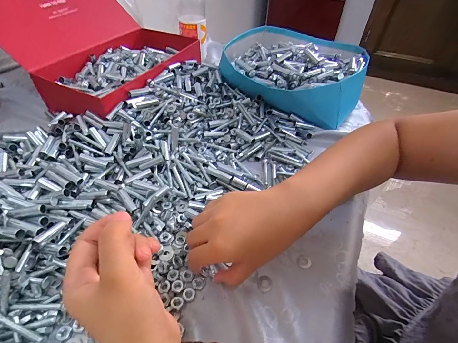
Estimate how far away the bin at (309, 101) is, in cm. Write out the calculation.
Edges: (220, 59), (361, 92)
Real span ≈ 31.2 cm
Span in the image = √((361 − 220)² + (92 − 59)²) = 145 px
Focal length ≈ 250 px
Depth = focal length × real span ÷ span in the image = 250 × 31.2 ÷ 145 = 53.8 cm
